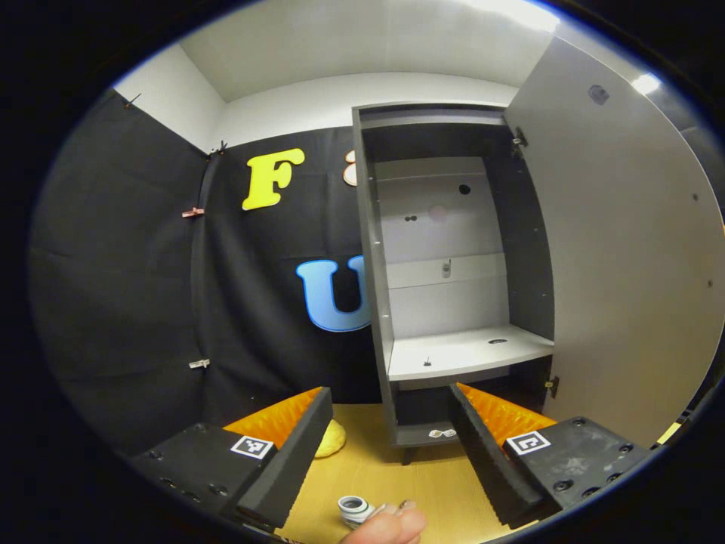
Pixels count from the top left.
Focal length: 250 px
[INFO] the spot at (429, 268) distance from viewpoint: 67.5cm
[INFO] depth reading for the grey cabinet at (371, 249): 41.5cm
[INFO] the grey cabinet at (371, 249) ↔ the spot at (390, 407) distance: 34.4cm
